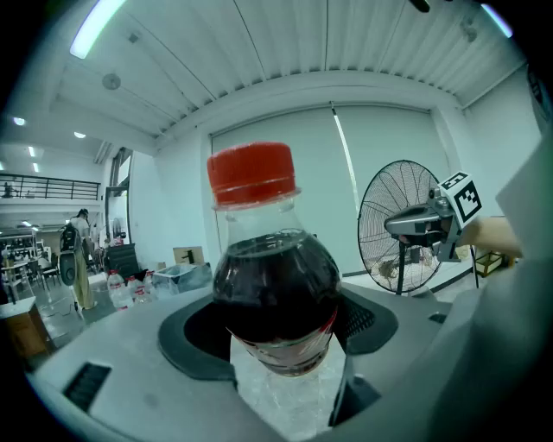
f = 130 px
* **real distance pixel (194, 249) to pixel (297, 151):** 165 cm
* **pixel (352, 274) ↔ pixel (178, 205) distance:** 231 cm
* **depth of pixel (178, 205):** 147 cm
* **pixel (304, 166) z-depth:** 135 cm
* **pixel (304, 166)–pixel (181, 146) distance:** 174 cm
